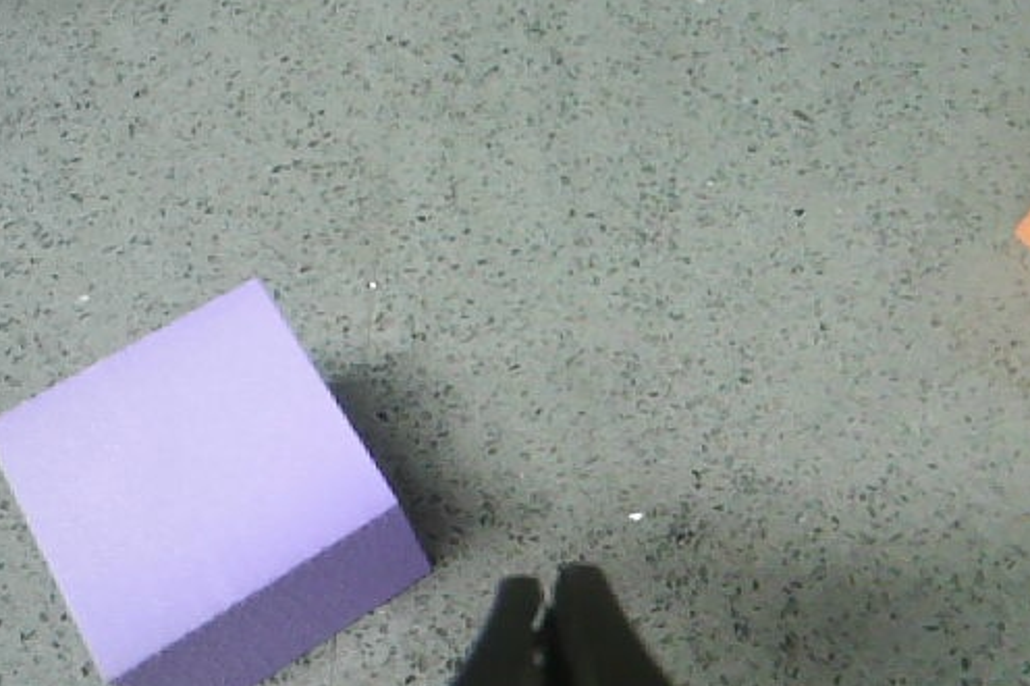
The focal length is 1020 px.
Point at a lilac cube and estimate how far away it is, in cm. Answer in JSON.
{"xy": [196, 489], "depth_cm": 19.8}
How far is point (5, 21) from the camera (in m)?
0.319
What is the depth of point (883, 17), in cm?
32.0
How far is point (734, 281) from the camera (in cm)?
28.3
